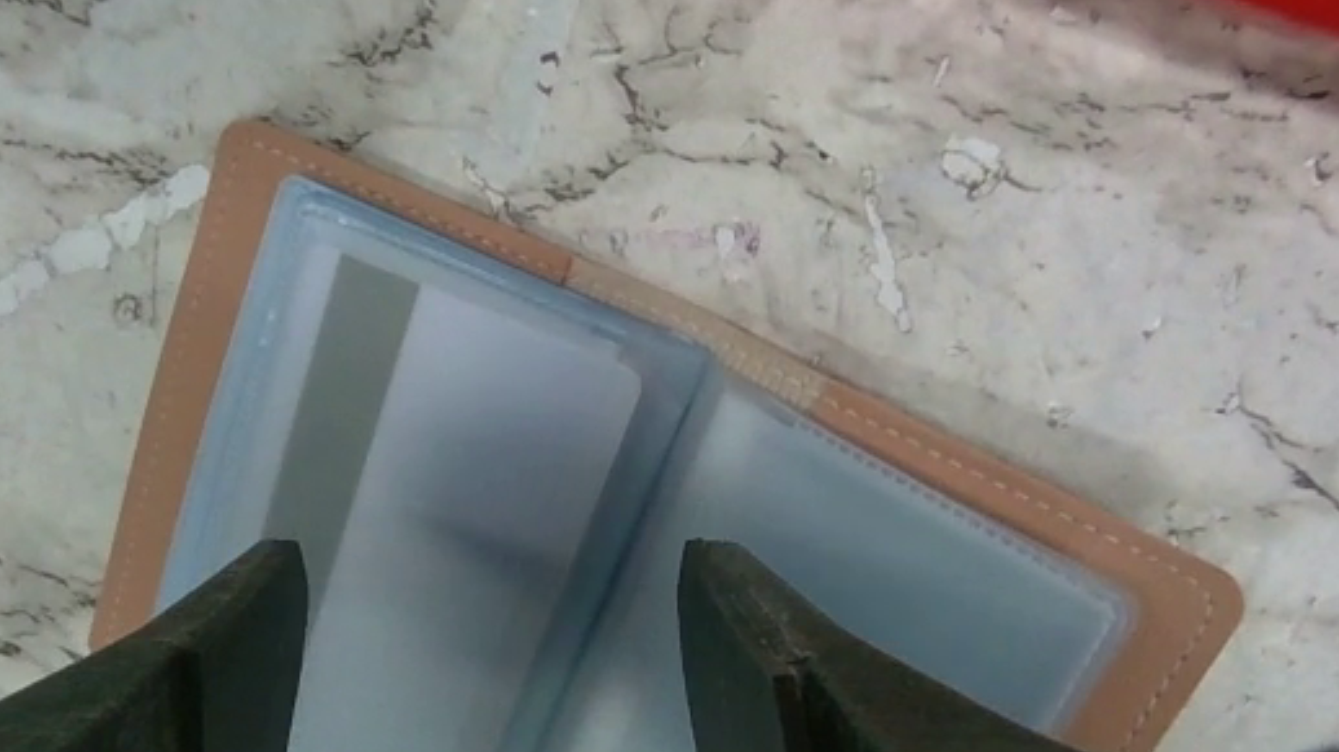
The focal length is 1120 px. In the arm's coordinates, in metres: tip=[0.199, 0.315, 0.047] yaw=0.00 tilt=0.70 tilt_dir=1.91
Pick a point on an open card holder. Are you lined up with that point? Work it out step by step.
Open card holder: at (988, 549)
Spot straight below the gripper: (543, 511)
Offset right in the picture ≈ 0.064 m
Offset up in the picture ≈ 0.002 m
Picture right, in the arm's axes = (cos(yaw), sin(yaw)) = (cos(0.00), sin(0.00)) = (1.000, 0.000)
Picture up, in the arm's axes = (-sin(yaw), cos(yaw)) = (0.000, 1.000)
Move = offset right · picture right + offset up · picture up = 0.064 · (1.000, 0.000) + 0.002 · (0.000, 1.000) = (0.064, 0.002) m
Goal = tip + move = (0.199, 0.315) + (0.064, 0.002) = (0.263, 0.317) m
Distance to move = √(0.064² + 0.002²) = 0.064 m
Lined up (within 0.02 m)? 0.064 ≥ 0.02, so no
